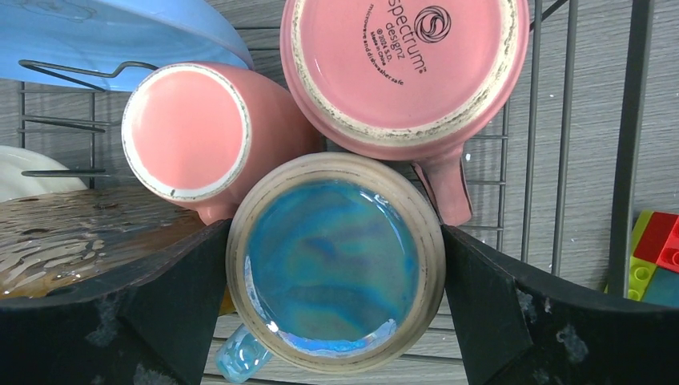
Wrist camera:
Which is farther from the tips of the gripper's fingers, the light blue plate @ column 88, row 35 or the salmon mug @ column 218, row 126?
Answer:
the light blue plate
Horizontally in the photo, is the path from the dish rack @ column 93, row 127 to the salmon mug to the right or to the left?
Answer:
right
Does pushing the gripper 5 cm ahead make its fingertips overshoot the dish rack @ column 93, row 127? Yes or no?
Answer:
no
